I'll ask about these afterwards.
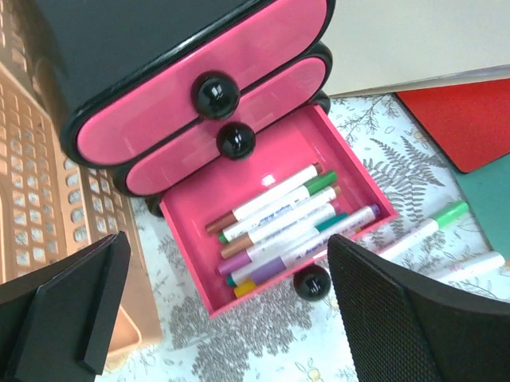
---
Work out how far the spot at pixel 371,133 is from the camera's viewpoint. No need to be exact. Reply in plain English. 35 cm, roughly.
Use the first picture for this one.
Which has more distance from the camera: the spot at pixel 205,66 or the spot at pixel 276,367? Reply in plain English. It would be the spot at pixel 276,367.
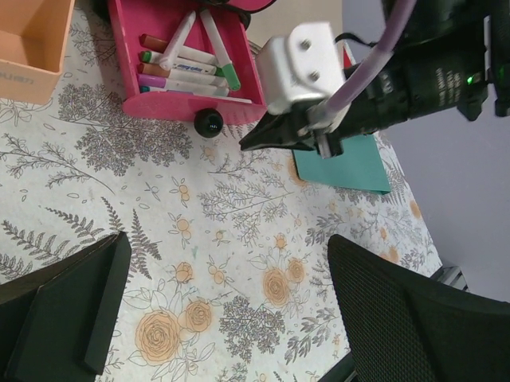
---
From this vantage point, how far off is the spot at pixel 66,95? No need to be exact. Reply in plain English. The camera is 28 cm from the spot at pixel 66,95.
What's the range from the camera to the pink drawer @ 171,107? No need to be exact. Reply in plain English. Estimated at 32 cm.
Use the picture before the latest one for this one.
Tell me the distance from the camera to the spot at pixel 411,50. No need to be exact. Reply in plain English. It's about 34 cm away.
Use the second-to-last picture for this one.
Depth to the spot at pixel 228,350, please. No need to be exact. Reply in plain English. Looks like 30 cm.
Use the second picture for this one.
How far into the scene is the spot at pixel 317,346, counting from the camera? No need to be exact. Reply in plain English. Close to 38 cm.
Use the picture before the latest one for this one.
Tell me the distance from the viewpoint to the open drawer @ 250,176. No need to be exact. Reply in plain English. It's 34 cm away.
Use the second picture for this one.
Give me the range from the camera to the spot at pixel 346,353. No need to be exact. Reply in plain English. Looks like 41 cm.
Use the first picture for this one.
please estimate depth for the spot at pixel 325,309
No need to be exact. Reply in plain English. The depth is 30 cm.
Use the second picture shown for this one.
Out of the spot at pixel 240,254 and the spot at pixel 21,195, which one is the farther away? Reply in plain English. The spot at pixel 240,254 lies farther out.
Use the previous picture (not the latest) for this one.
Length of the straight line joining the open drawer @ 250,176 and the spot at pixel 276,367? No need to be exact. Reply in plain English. It's about 17 cm.
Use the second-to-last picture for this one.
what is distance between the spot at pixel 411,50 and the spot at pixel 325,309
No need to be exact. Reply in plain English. I'd say 26 cm.
